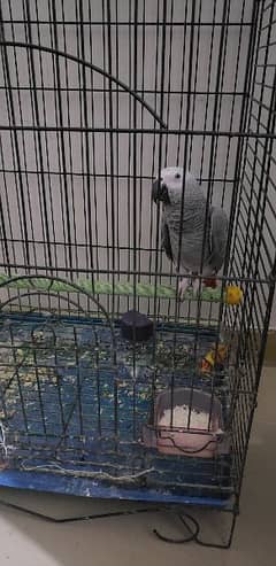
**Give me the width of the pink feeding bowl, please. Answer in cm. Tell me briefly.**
Probably around 14.0 cm.

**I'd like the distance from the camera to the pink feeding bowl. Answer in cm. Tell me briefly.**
The depth is 110.7 cm.

